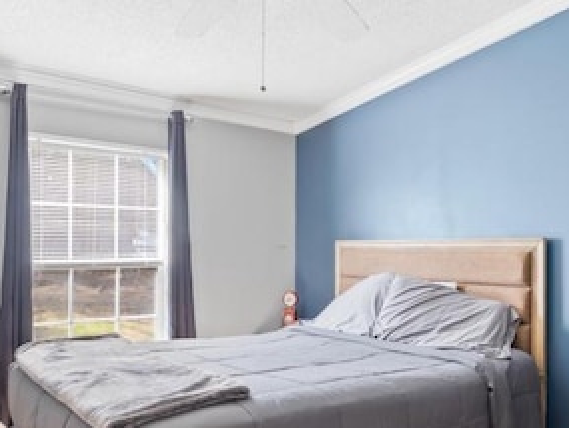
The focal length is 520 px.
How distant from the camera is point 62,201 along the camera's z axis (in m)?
3.93

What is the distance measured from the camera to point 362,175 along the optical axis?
3.98m

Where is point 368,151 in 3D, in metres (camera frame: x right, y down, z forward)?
(0.66, -0.46, 3.93)

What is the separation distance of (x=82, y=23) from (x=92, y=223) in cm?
148

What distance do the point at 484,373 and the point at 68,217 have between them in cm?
302

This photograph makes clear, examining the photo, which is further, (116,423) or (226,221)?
(226,221)

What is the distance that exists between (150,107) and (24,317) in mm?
1707

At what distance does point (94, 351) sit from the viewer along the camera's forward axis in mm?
2421

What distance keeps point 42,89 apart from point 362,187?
2262mm

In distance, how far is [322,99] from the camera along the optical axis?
425 cm

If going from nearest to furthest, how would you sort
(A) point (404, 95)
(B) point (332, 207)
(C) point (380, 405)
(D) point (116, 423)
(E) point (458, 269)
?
(D) point (116, 423) → (C) point (380, 405) → (E) point (458, 269) → (A) point (404, 95) → (B) point (332, 207)

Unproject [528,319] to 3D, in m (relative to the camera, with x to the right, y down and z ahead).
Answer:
(1.27, 0.55, 2.53)

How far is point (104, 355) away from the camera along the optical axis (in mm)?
2335

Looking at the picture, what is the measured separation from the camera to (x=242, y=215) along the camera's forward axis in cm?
452

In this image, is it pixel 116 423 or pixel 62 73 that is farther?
pixel 62 73

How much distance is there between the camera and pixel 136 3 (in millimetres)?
2799

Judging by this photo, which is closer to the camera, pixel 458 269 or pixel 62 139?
pixel 458 269

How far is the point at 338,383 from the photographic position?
1.94m

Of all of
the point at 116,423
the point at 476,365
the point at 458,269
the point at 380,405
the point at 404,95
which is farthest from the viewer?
the point at 404,95

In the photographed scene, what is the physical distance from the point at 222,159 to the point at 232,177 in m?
0.16

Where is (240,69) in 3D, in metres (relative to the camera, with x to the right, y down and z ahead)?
(-0.25, -0.94, 3.63)

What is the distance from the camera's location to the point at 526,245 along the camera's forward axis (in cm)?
259

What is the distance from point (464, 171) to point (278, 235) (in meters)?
2.05
